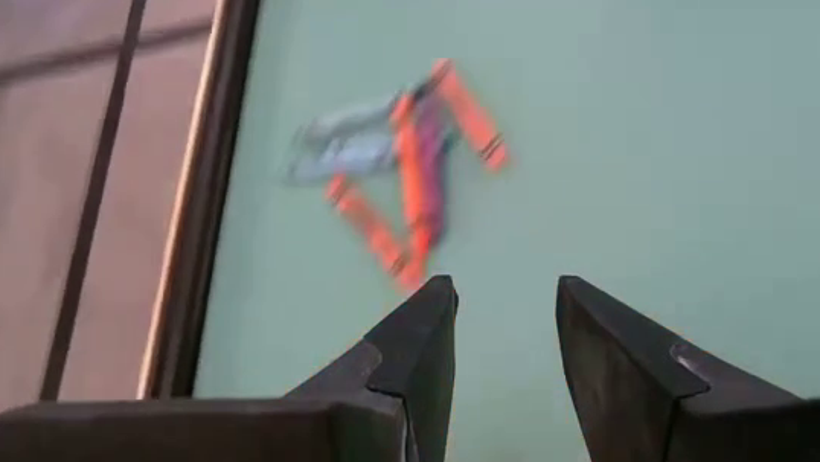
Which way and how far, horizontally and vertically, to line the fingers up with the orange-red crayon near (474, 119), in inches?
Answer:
About 0.1 inches to the left and 0.4 inches up.
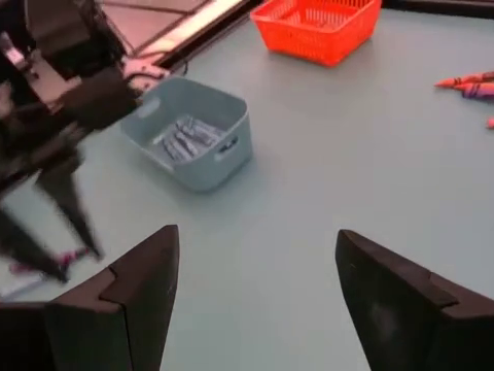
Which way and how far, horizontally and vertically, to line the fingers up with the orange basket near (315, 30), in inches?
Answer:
About 3.8 inches to the right and 3.7 inches up.
